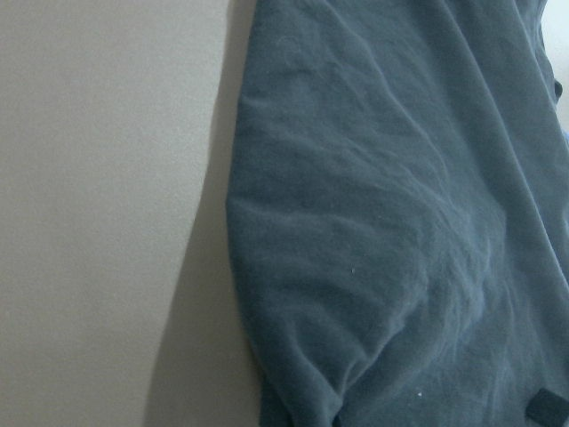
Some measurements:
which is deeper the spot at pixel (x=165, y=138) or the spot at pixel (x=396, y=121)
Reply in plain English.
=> the spot at pixel (x=396, y=121)
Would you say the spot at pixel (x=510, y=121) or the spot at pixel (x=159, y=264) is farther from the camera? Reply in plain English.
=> The spot at pixel (x=510, y=121) lies farther out.
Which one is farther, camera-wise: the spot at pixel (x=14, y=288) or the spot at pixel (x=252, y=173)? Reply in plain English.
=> Probably the spot at pixel (x=252, y=173).
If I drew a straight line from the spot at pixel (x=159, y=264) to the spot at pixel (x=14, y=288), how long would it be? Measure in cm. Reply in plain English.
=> ~4.6 cm
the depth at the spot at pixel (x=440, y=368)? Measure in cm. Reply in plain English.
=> Roughly 22.3 cm.
